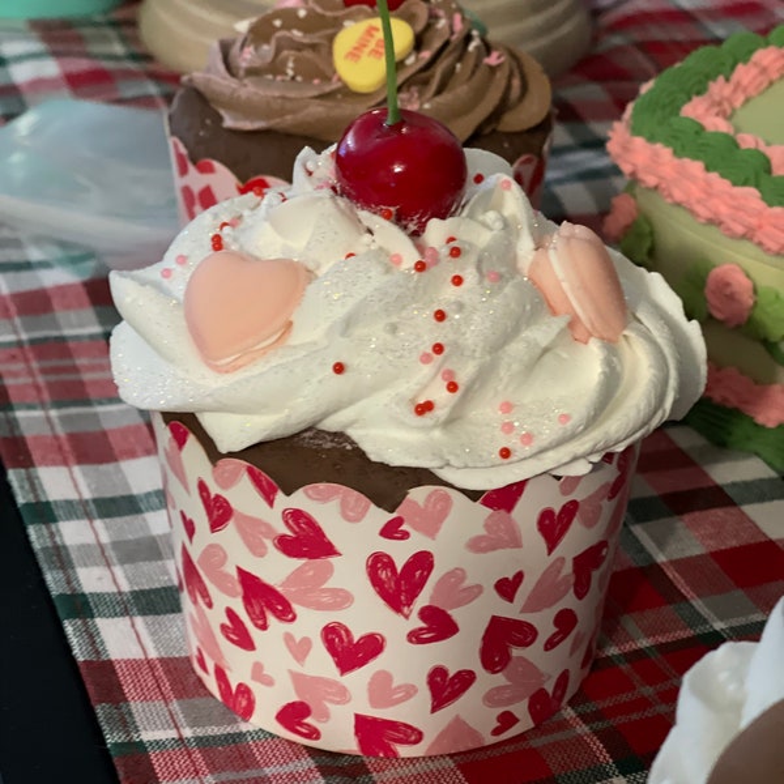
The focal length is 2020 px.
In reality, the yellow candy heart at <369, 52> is 1.9 centimetres wide.
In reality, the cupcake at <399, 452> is 10.1 centimetres wide.
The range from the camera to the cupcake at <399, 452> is 32.3 centimetres.
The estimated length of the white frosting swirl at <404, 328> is 9.6 centimetres.
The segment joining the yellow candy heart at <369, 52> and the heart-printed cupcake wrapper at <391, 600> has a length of 15.4 centimetres.
